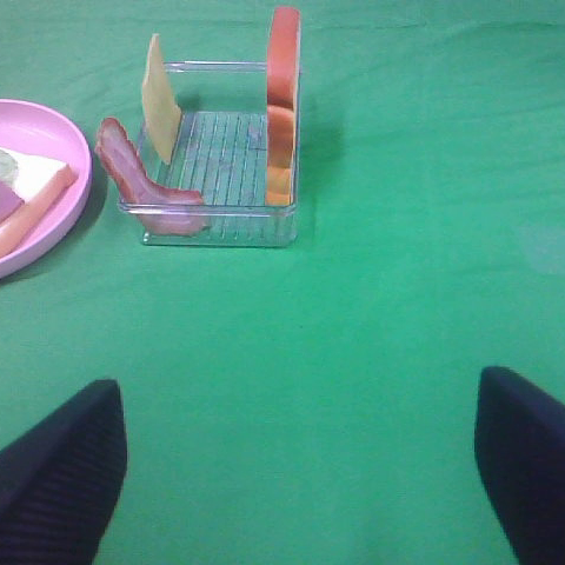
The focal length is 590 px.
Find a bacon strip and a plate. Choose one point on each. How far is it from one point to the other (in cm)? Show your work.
Bacon strip: at (117, 152), depth ≈ 43.3 cm
Plate: at (25, 126), depth ≈ 54.4 cm
Difference in the image plane ≈ 12.5 cm
Depth difference = 54.4 − 43.3 = 11.1 cm
Distance = √(difference in the image plane² + depth difference²) = √(12.5² + 11.1²) = 16.7 cm
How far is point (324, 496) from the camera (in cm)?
34.7
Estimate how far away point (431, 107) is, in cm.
58.6
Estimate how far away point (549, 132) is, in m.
0.562
